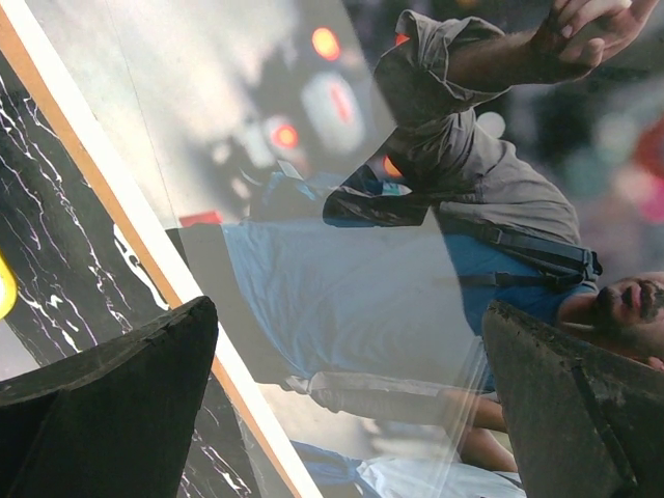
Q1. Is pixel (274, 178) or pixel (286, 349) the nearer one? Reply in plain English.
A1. From the camera's viewpoint, the closer of pixel (274, 178) and pixel (286, 349) is pixel (274, 178).

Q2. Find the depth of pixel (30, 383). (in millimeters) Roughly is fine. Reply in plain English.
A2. Pixel (30, 383) appears at a camera distance of 81 mm.

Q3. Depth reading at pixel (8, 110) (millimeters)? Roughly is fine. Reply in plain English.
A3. Pixel (8, 110) has a depth from the camera of 233 mm.

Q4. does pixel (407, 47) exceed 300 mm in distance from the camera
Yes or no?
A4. No

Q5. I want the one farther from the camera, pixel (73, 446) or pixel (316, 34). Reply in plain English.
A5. Seen from the camera, of pixel (73, 446) and pixel (316, 34) the further one is pixel (316, 34).

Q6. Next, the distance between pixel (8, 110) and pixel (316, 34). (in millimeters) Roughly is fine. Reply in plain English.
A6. Measured point to point, pixel (8, 110) and pixel (316, 34) are 187 mm apart.

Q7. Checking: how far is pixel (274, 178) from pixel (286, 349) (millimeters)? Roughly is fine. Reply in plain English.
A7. The distance of pixel (274, 178) from pixel (286, 349) is about 83 mm.

